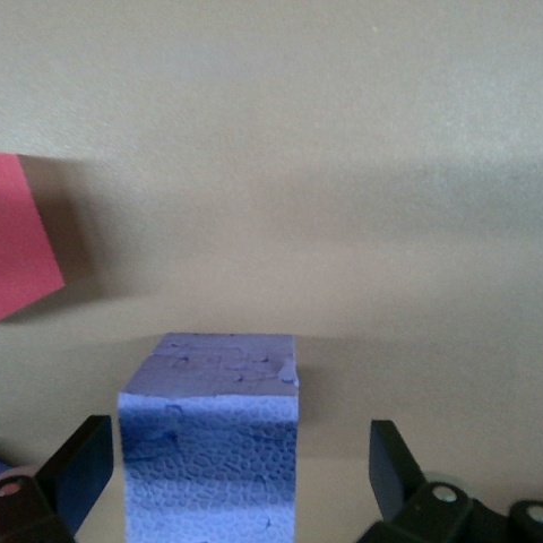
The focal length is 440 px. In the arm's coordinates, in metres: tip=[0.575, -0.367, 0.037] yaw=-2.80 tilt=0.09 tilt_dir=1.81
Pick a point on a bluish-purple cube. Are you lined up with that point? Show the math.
Bluish-purple cube: pixel (209, 407)
Spot straight below the gripper: (241, 442)
Gap right in the picture ≈ -0.009 m
Gap up in the picture ≈ 0.023 m
Picture right, in the arm's axes = (cos(yaw), sin(yaw)) = (cos(-2.80), sin(-2.80)) = (-0.942, -0.335)
Picture up, in the arm's axes = (-sin(yaw), cos(yaw)) = (0.335, -0.942)
Move = gap right · picture right + gap up · picture up = -0.009 · (-0.942, -0.335) + 0.023 · (0.335, -0.942) = (0.016, -0.019) m
Target = tip + move = (0.575, -0.367) + (0.016, -0.019) = (0.591, -0.386) m
Distance to move = √(0.016² + (-0.019)²) = 0.025 m
Lined up (within 0.02 m)? 0.025 ≥ 0.02, so no
